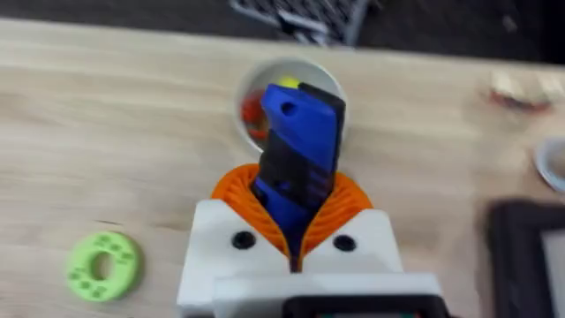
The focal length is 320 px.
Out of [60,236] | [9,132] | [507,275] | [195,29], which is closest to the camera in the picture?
[507,275]

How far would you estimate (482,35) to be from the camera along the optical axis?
1.628 meters

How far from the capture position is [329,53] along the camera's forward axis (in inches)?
21.52

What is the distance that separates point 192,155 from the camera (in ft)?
1.621

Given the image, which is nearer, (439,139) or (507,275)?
(507,275)

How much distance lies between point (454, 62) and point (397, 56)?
96mm

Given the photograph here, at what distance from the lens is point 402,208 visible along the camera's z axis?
1.557 ft

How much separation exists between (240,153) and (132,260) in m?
0.207

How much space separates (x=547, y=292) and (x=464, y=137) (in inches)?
9.08

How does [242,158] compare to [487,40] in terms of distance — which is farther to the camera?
[487,40]

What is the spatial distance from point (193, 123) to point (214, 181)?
0.332 feet

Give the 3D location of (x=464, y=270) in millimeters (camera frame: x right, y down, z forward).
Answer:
(248, 162, 449)

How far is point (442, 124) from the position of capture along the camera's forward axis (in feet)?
1.689

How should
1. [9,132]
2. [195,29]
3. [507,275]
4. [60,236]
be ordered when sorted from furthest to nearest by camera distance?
[195,29], [9,132], [60,236], [507,275]

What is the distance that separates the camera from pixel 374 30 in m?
1.618

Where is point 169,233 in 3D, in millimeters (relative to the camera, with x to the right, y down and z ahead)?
(-168, 113, 461)

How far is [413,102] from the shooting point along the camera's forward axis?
524 mm

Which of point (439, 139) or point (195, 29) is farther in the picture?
point (195, 29)

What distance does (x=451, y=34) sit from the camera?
1.625 metres

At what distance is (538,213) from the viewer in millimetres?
416

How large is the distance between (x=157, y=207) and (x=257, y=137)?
18.3 centimetres

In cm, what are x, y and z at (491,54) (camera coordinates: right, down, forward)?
(101.3, -49.5, 159.6)

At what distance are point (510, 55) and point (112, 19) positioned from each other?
1992 millimetres
